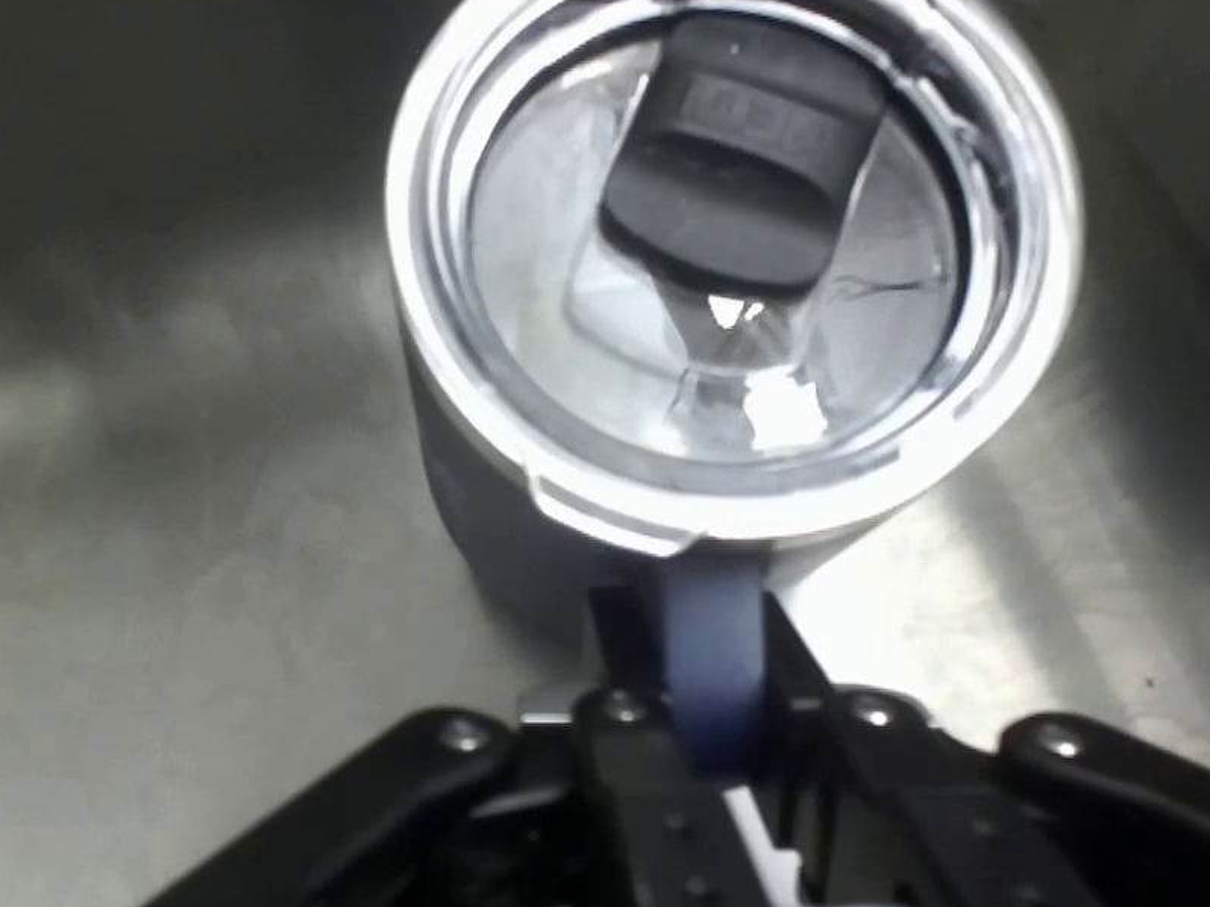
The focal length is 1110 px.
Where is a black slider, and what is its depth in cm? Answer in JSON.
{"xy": [743, 152], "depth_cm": 14.4}
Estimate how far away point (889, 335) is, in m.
0.15
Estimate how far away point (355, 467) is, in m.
0.27
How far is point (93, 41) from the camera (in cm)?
24.5
